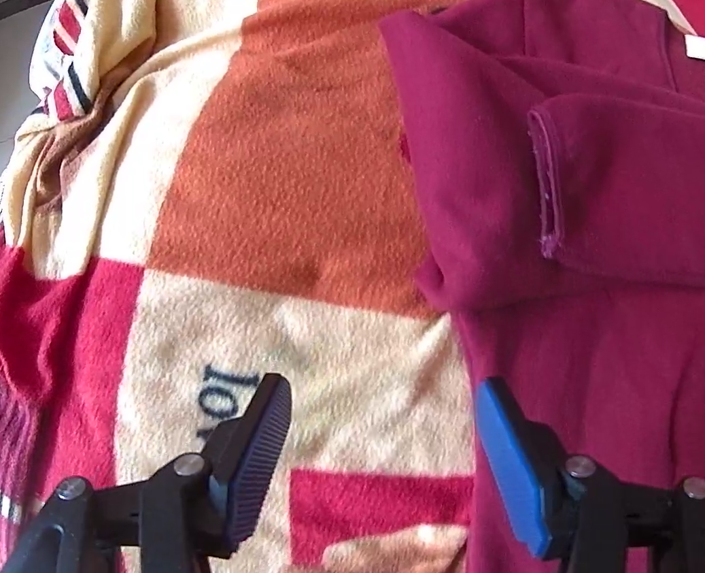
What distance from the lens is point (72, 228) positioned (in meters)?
0.179

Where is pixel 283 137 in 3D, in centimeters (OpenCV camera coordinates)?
(-3.4, -7.1, 18.9)

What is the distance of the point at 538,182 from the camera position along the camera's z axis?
17.2cm

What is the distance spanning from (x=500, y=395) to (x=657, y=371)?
0.147 m

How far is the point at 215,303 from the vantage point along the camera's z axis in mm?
178

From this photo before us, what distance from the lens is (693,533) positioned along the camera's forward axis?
46mm

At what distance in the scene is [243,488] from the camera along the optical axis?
0.076 m

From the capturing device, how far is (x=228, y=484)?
72 millimetres

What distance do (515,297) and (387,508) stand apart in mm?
114

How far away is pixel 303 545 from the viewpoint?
0.170 metres

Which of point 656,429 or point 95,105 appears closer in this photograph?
point 656,429

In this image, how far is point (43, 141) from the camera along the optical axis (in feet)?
0.640

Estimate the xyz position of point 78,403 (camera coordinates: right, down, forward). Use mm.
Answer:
(-135, 58, 167)

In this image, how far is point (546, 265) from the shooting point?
0.581 feet

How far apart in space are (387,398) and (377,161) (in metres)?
0.112

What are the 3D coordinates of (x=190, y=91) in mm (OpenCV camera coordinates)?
(-88, -102, 192)

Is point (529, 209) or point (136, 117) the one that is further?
point (136, 117)

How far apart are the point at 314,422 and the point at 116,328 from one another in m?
0.100

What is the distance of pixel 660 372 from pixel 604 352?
0.123 feet

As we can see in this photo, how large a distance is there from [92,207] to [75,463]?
12.5 cm
